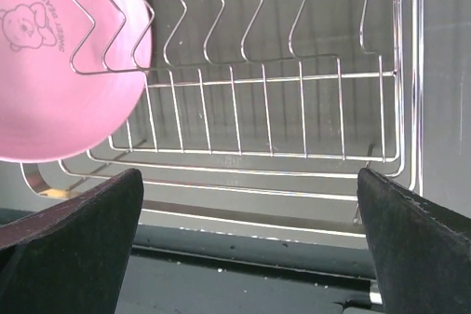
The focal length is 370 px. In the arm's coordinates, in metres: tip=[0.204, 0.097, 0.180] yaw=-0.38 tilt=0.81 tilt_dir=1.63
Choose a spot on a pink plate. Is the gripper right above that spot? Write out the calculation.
Pink plate: at (28, 109)
Where the gripper would land: (335, 121)
Error right in the image ≈ -0.198 m
Error up in the image ≈ 0.013 m
Image right, in the arm's axes = (cos(yaw), sin(yaw)) = (cos(-0.38), sin(-0.38)) = (0.929, -0.371)
Image up, in the arm's axes = (-sin(yaw), cos(yaw)) = (0.371, 0.929)
Move = error right × image right + error up × image up = -0.198 × (0.929, -0.371) + 0.013 × (0.371, 0.929) = (-0.179, 0.086) m
New position = tip + move = (0.204, 0.097) + (-0.179, 0.086) = (0.025, 0.183) m
Distance to move = √((-0.179)² + 0.086²) = 0.199 m
Lined up (within 0.02 m)? 0.199 ≥ 0.02, so no
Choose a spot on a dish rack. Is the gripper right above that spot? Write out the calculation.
Dish rack: at (284, 76)
Where the gripper would land: (335, 121)
Error right in the image ≈ -0.046 m
Error up in the image ≈ 0.037 m
Image right, in the arm's axes = (cos(yaw), sin(yaw)) = (cos(-0.38), sin(-0.38)) = (0.929, -0.371)
Image up, in the arm's axes = (-sin(yaw), cos(yaw)) = (0.371, 0.929)
Move = error right × image right + error up × image up = -0.046 × (0.929, -0.371) + 0.037 × (0.371, 0.929) = (-0.029, 0.051) m
New position = tip + move = (0.204, 0.097) + (-0.029, 0.051) = (0.175, 0.148) m
Distance to move = √((-0.029)² + 0.051²) = 0.059 m
Lined up (within 0.02 m)? 0.059 ≥ 0.02, so no
